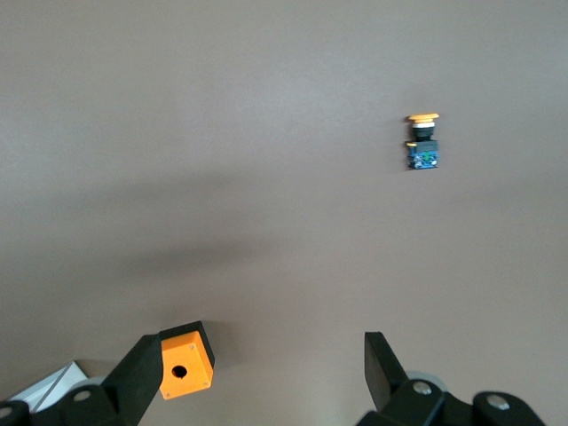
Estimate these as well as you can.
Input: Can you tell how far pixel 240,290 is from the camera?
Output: Roughly 53.7cm from the viewpoint.
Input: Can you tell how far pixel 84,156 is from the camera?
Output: Roughly 47.7cm from the viewpoint.
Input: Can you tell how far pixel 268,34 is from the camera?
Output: Roughly 46.3cm from the viewpoint.
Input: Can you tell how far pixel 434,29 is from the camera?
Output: Roughly 47.9cm from the viewpoint.
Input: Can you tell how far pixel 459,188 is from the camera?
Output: Roughly 53.1cm from the viewpoint.
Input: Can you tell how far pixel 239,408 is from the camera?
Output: Roughly 58.3cm from the viewpoint.
